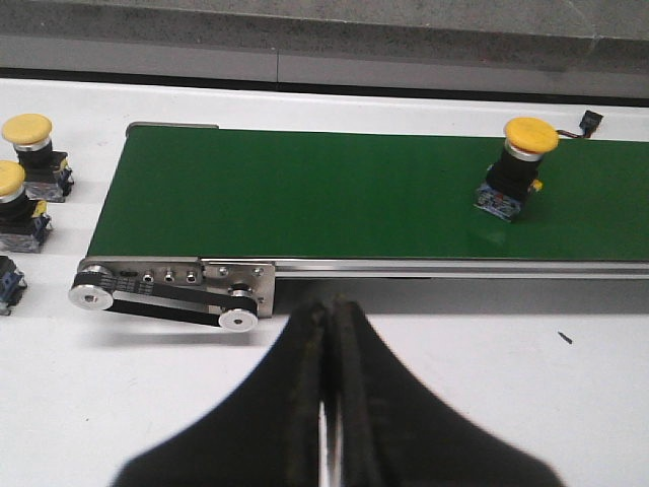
**Question:** In this image, is the yellow button at (25, 129) less than 300 mm from the tips of the fingers? (Y/N)
**Answer:** N.

